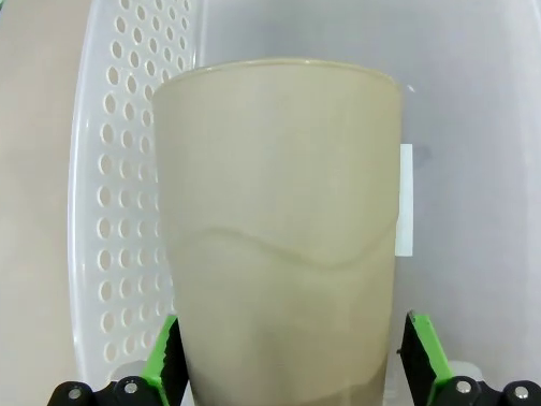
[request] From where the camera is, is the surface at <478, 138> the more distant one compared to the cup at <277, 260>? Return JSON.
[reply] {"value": true}
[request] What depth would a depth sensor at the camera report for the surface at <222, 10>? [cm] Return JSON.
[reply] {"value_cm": 20.7}
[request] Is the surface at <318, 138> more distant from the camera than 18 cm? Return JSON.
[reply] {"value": false}
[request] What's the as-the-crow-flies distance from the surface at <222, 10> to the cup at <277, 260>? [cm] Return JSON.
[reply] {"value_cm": 17.6}
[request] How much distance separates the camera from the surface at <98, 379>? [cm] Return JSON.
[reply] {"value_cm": 13.4}
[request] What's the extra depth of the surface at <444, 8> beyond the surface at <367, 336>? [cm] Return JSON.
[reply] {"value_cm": 7.4}
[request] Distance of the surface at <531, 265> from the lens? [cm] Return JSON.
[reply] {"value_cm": 14.8}
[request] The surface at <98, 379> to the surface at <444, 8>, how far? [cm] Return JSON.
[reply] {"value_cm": 23.7}
